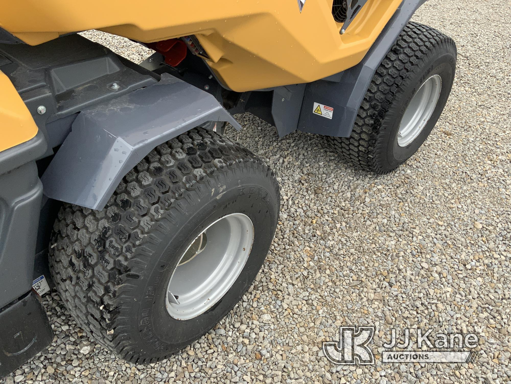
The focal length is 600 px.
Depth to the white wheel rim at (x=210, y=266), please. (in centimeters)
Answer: Maybe 177.8 centimeters.
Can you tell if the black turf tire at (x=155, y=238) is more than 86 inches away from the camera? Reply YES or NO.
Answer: NO
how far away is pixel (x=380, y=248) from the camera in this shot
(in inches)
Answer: Depth: 84.1 inches.
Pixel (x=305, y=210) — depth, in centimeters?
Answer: Close to 226.3 centimeters.
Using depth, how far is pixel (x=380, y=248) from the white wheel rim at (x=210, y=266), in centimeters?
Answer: Somewhere around 67.9 centimeters.
